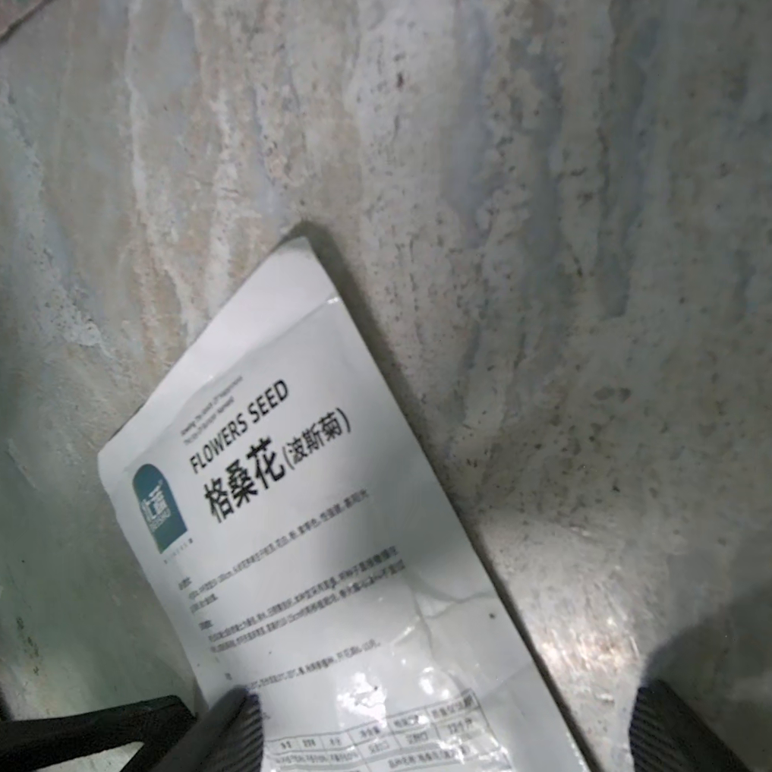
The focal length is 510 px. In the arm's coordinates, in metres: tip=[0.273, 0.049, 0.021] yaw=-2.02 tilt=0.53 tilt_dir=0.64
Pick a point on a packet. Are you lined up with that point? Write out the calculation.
Packet: pixel (292, 529)
Spot straight below the gripper: (473, 658)
Error right in the image: about -0.049 m
Error up in the image: about 0.017 m
Image right, in the arm's axes = (cos(yaw), sin(yaw)) = (cos(-2.02), sin(-2.02)) = (-0.434, -0.901)
Image up, in the arm's axes = (-sin(yaw), cos(yaw)) = (0.901, -0.434)
Move = error right * image right + error up * image up = -0.049 * (-0.434, -0.901) + 0.017 * (0.901, -0.434) = (0.037, 0.037) m
Target = tip + move = (0.273, 0.049) + (0.037, 0.037) = (0.310, 0.086) m
Distance to move = sqrt(0.037^2 + 0.037^2) = 0.052 m
Lined up (within 0.02 m)? 0.052 >= 0.02, so no
